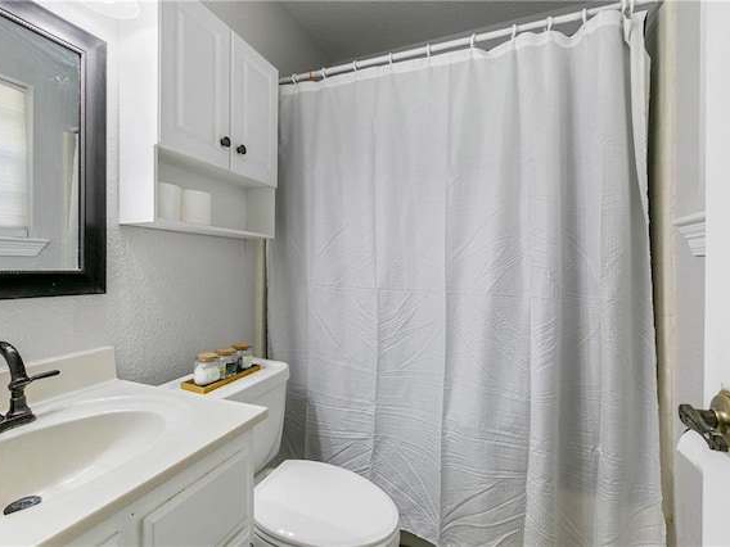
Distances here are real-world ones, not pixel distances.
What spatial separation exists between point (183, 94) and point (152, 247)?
1.53 ft

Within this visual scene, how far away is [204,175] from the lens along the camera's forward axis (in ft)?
4.49

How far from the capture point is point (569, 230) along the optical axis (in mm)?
1338

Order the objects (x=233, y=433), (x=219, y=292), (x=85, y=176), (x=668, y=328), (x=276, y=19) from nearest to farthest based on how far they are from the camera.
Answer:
(x=233, y=433) → (x=85, y=176) → (x=668, y=328) → (x=219, y=292) → (x=276, y=19)

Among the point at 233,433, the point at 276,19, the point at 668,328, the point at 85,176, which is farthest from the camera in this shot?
the point at 276,19

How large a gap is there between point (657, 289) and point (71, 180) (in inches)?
69.9

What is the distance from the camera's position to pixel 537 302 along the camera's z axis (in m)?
1.30

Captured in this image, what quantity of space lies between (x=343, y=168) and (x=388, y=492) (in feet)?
4.33

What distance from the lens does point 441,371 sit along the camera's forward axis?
4.78 feet

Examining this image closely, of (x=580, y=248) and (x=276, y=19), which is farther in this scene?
(x=276, y=19)

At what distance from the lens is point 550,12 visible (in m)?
1.90

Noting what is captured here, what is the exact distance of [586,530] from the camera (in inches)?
52.0

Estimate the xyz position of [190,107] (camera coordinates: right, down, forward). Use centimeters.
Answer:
(-51, -48, 110)

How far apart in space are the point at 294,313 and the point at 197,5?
114 centimetres

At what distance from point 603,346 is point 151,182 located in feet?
4.74

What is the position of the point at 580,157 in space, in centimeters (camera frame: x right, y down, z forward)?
(72, -39, 132)

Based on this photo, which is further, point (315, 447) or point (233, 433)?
point (315, 447)

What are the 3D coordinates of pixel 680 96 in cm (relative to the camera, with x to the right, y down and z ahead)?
(91, -51, 116)

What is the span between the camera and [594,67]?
129 centimetres

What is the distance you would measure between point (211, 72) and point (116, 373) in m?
0.94

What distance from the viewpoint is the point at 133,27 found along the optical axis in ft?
3.40

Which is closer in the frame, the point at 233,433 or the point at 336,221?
the point at 233,433

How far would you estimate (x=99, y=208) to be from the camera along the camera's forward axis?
101 cm
